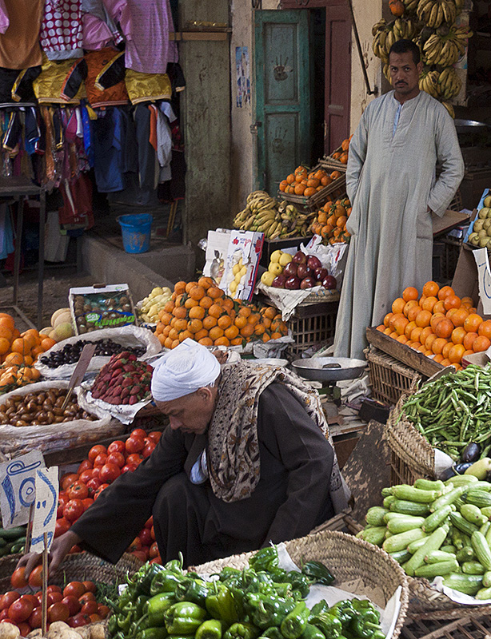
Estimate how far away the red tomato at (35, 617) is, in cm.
246.7
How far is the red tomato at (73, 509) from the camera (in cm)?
306.2
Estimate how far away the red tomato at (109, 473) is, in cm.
326.4
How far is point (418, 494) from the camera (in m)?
2.053
